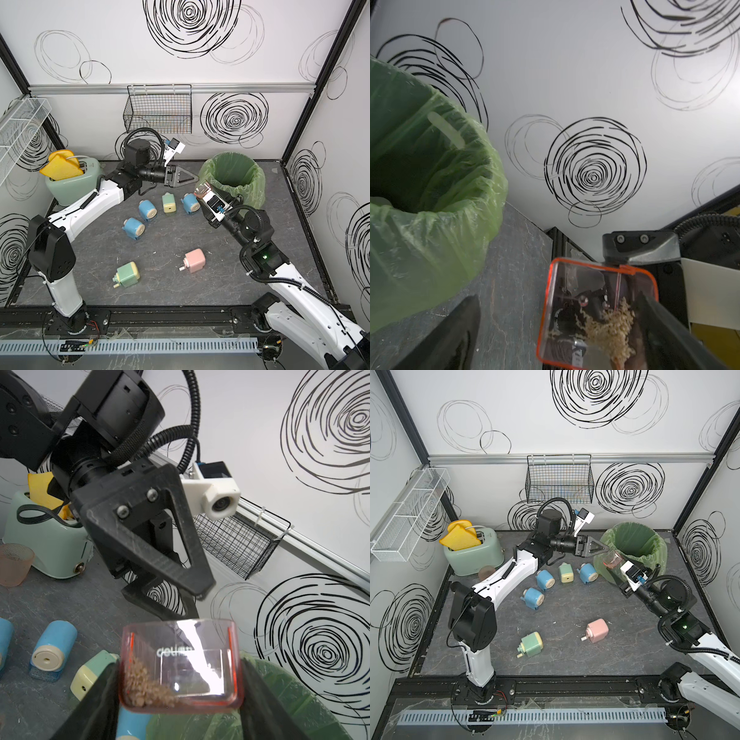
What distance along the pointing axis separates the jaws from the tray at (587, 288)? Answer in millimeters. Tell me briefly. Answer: I'd say 15mm.
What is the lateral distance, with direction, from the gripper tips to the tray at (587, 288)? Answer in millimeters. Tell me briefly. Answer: Maybe 16mm right.
